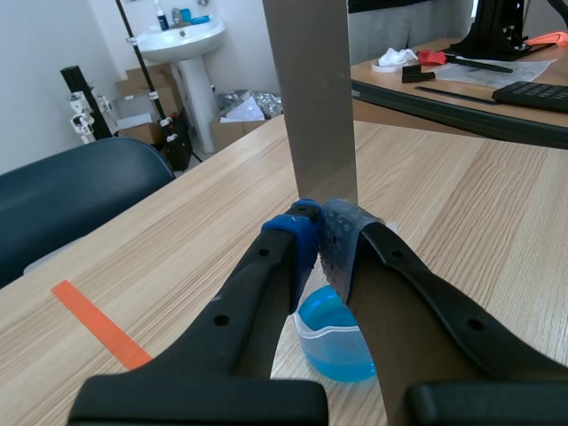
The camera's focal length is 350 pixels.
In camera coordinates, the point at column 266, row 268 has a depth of 3 in.
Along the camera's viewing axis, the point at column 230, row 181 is 22 in out.
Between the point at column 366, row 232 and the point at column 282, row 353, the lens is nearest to the point at column 366, row 232.
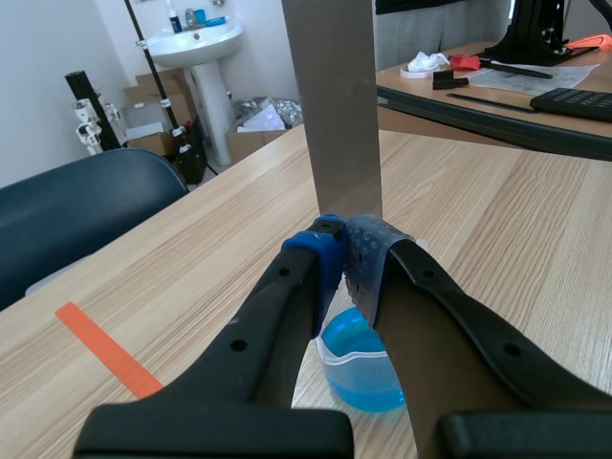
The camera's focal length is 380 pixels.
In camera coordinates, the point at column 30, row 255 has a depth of 21 in.
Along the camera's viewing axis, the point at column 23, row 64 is 68 in out.
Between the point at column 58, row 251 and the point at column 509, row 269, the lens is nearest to the point at column 509, row 269.
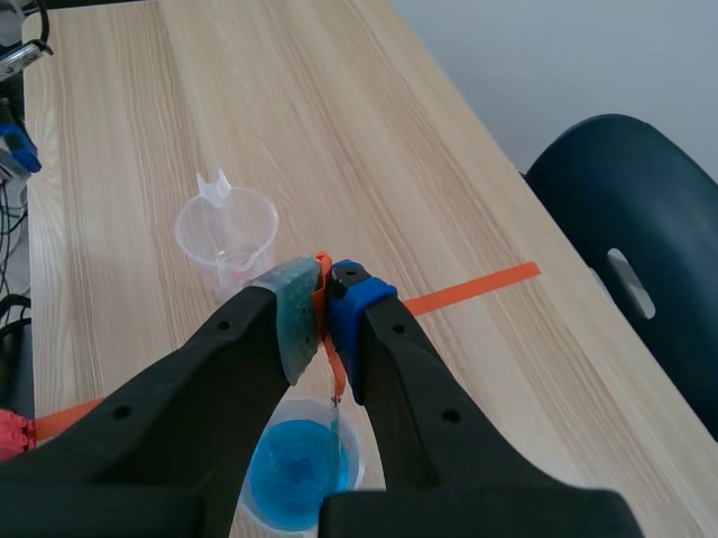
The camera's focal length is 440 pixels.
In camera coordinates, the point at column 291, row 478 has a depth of 14 in.
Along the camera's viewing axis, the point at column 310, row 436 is 15 in out.
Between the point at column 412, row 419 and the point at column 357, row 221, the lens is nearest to the point at column 412, row 419.
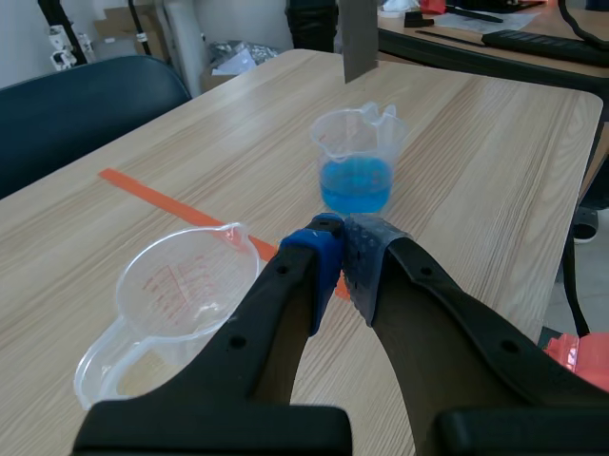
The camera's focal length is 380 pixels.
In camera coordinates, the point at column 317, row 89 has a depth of 26 in.
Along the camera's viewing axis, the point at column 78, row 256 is 15 in out.
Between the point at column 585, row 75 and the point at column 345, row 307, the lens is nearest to the point at column 345, row 307.
